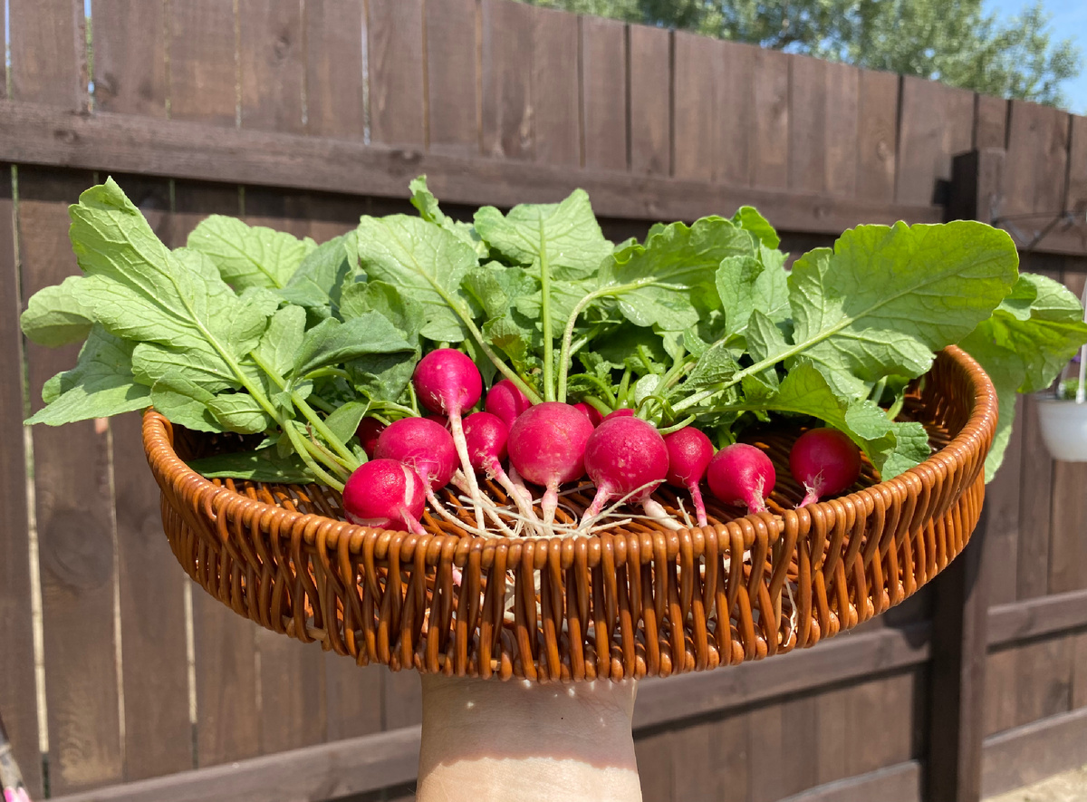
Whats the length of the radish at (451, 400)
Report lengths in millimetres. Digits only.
82
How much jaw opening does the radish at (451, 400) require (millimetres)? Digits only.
26
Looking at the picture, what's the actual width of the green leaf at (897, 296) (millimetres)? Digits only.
67
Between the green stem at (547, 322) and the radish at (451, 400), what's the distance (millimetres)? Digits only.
59
